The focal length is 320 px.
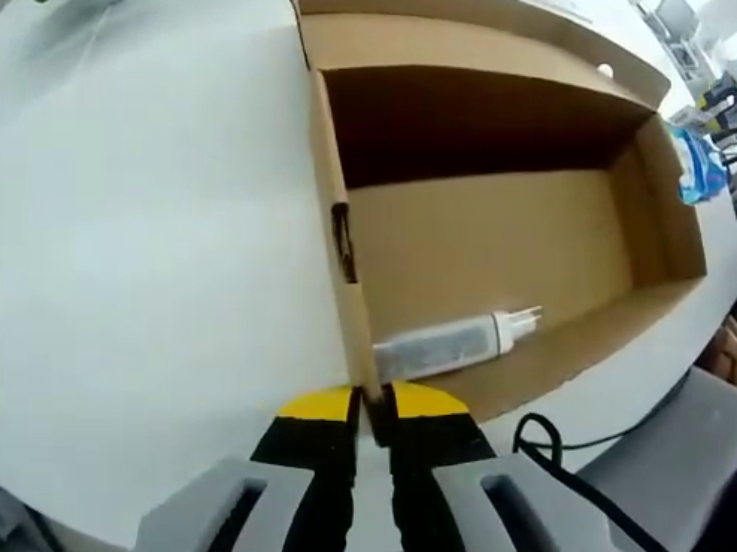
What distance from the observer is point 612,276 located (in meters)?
0.225

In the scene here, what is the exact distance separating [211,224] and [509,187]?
0.214 meters

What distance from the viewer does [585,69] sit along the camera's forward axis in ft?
0.572

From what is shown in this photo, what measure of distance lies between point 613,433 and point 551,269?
199mm

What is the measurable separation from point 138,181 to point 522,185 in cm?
29.3

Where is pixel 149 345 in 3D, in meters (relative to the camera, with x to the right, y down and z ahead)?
(-0.144, 0.050, 0.169)

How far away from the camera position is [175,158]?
183 mm

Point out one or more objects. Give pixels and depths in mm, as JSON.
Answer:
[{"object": "white tube", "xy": [460, 337], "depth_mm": 168}, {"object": "cardboard box", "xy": [497, 240], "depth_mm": 209}]

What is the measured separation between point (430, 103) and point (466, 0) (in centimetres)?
17.5

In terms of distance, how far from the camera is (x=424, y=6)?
19.7 cm

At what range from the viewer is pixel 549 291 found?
0.212 m

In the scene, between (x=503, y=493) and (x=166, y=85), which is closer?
(x=503, y=493)

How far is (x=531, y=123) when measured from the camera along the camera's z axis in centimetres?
17.4

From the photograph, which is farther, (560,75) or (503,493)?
(560,75)

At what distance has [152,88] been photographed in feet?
0.602

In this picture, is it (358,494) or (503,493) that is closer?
(503,493)

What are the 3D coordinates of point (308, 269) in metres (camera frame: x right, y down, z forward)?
(-0.037, -0.004, 0.191)

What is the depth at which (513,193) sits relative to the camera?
0.215 metres
